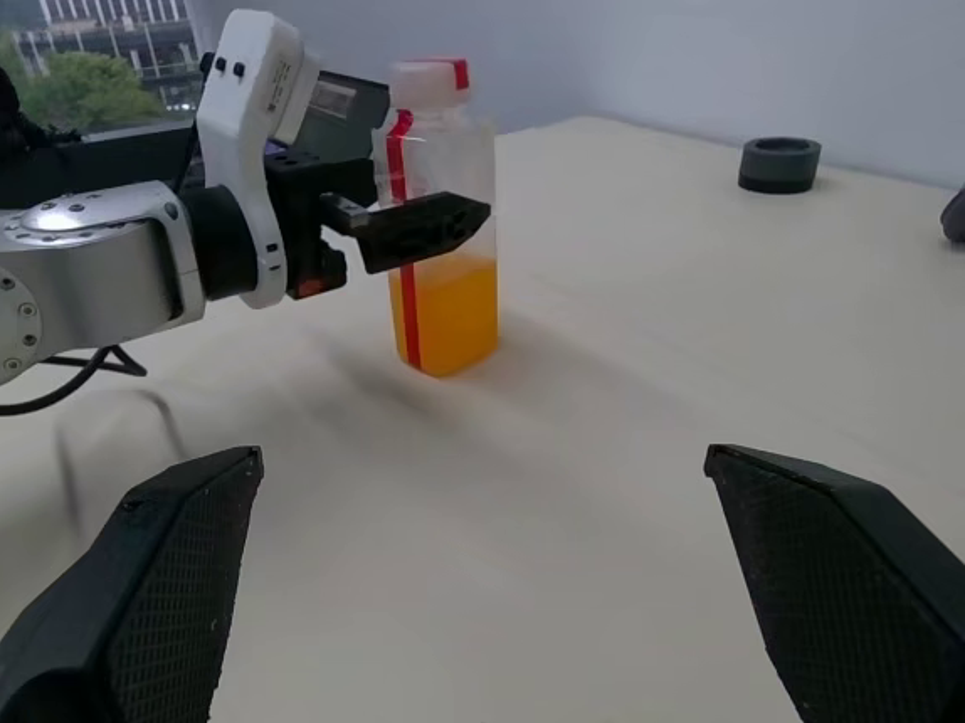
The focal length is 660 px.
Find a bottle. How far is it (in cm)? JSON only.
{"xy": [432, 150], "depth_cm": 29.7}
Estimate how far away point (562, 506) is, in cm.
28.6
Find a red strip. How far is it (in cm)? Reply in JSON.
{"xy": [395, 142], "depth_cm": 29.9}
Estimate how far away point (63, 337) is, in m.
0.26
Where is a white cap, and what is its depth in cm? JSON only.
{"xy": [421, 83], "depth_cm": 28.7}
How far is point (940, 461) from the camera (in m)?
0.29
